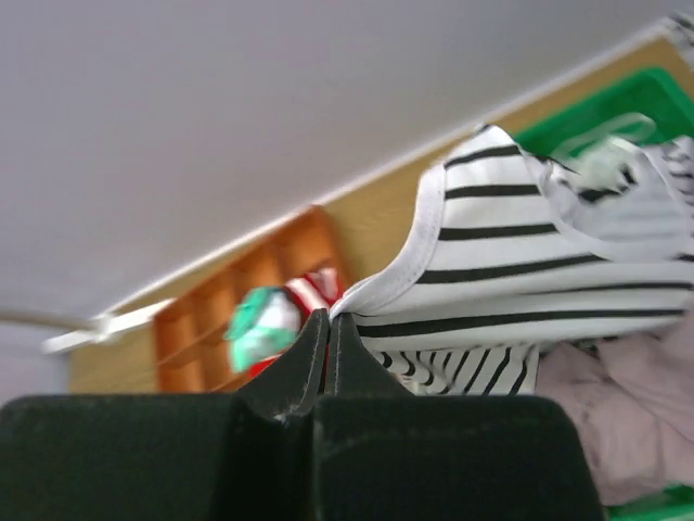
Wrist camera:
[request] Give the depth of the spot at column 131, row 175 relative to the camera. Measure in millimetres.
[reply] Close to 545mm.
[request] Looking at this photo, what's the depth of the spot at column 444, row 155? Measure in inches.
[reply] Somewhere near 22.4in.
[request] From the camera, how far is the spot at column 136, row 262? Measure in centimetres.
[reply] About 73.0cm.
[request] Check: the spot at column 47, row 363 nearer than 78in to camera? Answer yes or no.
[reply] yes
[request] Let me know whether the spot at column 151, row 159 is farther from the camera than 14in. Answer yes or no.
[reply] yes
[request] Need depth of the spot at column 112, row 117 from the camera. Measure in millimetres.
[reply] Close to 461mm.
